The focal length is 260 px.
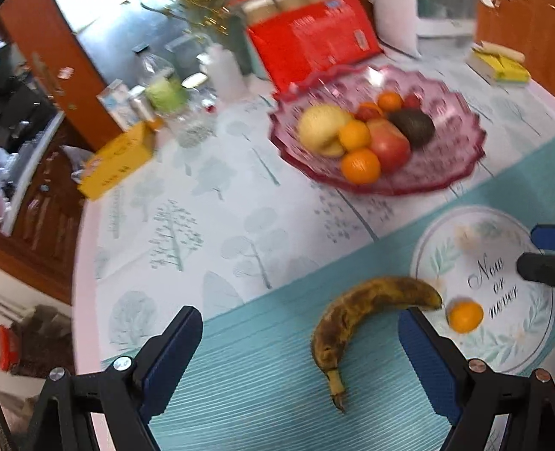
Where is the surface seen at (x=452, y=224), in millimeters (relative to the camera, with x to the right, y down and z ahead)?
(203, -3, 259)

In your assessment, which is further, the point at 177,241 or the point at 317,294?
the point at 177,241

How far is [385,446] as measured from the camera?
0.16 meters

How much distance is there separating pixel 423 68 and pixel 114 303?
73.8 centimetres

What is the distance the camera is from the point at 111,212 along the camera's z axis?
43.6cm

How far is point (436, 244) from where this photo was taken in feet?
0.83

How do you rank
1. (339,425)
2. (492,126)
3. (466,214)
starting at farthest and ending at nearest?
(492,126)
(466,214)
(339,425)

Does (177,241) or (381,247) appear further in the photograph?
(177,241)

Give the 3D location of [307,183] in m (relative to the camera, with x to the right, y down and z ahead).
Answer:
(0.039, -0.055, 0.341)

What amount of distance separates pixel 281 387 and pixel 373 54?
67.2cm

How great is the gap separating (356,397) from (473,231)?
22.7cm

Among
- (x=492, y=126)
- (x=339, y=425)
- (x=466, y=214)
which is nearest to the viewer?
(x=339, y=425)

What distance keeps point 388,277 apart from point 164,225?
0.31m

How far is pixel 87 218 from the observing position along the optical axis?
455mm

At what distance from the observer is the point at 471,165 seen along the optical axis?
0.21 meters

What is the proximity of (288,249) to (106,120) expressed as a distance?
0.57 meters

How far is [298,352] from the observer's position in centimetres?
23.6

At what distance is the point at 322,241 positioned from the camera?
0.29 meters

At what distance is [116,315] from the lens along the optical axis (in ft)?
1.03

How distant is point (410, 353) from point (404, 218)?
219mm

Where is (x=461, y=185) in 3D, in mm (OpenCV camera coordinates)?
(238, -56, 281)

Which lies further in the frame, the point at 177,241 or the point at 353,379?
the point at 177,241

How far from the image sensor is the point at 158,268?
1.097ft
